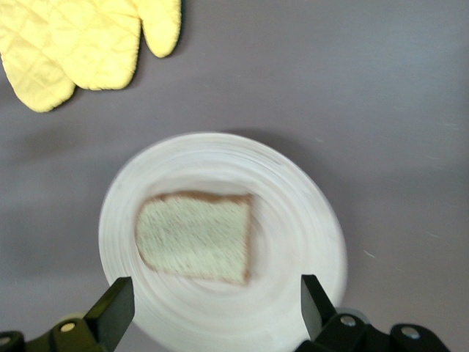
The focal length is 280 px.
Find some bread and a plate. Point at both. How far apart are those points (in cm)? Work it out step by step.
Bread: at (193, 235), depth: about 35.0 cm
Plate: at (194, 315), depth: about 37.5 cm
Offset across the image: about 11.3 cm
Depth offset = 37.5 - 35.0 = 2.5 cm
Straight-line distance = sqrt(offset across the image^2 + depth offset^2) = sqrt(11.3^2 + 2.5^2) = 11.6 cm
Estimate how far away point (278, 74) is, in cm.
31.2
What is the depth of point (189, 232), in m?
0.350
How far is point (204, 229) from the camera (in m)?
0.346
